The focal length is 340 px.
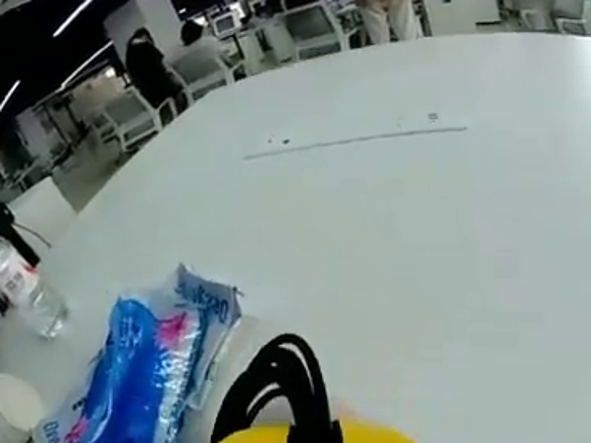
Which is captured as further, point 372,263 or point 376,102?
point 376,102

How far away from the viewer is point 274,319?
22.6cm

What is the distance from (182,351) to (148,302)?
9.4 cm

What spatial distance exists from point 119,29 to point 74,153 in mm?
2113

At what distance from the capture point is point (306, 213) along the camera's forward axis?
31.2 centimetres

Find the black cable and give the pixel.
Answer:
(281,377)

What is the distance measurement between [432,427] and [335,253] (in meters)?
0.148

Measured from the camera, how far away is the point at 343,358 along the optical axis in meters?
0.184

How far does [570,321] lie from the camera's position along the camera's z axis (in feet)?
0.464

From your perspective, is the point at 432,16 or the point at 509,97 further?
the point at 432,16

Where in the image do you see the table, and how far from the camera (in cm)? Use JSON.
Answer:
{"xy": [546, 216], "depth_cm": 20.6}

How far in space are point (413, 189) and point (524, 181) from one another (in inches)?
3.98

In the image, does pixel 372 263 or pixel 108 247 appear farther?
pixel 108 247

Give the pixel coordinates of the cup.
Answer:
(12, 413)

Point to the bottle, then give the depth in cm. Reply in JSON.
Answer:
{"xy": [15, 281], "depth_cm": 27.6}

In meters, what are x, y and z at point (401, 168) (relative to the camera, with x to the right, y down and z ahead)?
(0.102, -0.053, 0.317)

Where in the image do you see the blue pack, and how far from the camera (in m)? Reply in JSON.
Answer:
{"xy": [136, 385], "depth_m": 0.188}

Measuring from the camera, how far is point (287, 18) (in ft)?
7.316

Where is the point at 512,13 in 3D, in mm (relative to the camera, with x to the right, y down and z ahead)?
(3122, -3250, 3593)

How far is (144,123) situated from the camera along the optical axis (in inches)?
112.68

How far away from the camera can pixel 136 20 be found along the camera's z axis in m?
4.251

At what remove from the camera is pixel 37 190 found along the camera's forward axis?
5.340 ft
